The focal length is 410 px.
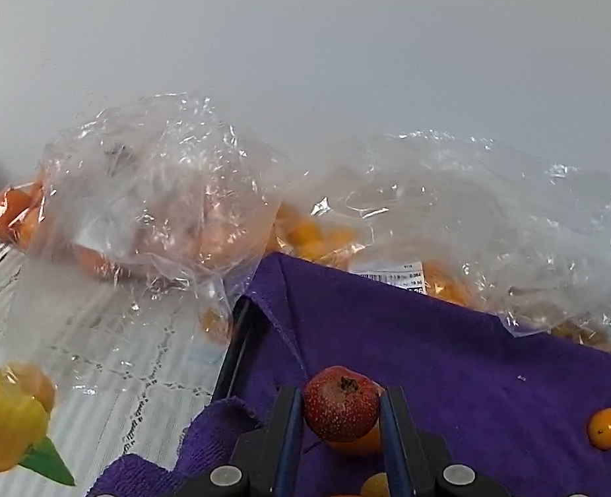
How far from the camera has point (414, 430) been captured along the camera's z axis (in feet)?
0.29

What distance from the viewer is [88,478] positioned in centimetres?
13.3

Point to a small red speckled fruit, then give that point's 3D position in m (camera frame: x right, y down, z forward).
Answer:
[342,412], at (0.010, 0.046, 0.107)

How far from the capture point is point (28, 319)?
0.20 m

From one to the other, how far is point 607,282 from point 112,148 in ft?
1.32

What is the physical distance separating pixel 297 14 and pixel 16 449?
0.35 m

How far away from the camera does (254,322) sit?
21.0 centimetres

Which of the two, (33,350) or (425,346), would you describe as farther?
(425,346)

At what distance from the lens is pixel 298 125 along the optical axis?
1.107 feet

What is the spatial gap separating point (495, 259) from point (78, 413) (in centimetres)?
30.9

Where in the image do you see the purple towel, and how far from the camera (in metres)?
(479, 385), 0.247 metres

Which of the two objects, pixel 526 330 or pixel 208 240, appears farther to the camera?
pixel 526 330

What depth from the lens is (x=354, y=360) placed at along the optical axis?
243 mm

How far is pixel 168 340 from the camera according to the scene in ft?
0.72

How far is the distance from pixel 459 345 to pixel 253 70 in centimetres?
27.4

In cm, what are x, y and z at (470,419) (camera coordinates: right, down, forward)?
(10.0, 10.3, 21.7)

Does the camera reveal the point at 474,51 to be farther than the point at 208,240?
Yes

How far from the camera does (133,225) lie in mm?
237

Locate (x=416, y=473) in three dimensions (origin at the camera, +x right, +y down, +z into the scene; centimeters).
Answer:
(2.2, 4.6, 7.2)
